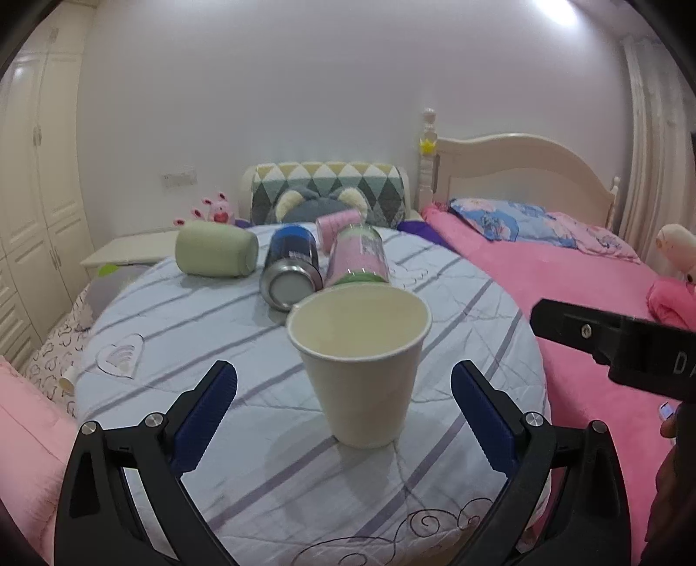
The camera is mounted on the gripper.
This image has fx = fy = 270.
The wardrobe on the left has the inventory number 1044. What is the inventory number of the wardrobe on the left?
The wardrobe's inventory number is 1044.
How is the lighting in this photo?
The room is evenly lit, with a bright light near the top right.
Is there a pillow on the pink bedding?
Yes, there is a blue patterned pillow on the pink bedding.
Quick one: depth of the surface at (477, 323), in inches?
10.0in
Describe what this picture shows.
A black gripper with two dark blue pads is positioned around a pale paper cup on a round cloth-covered table, with cans and other containers behind it in a bedroom.
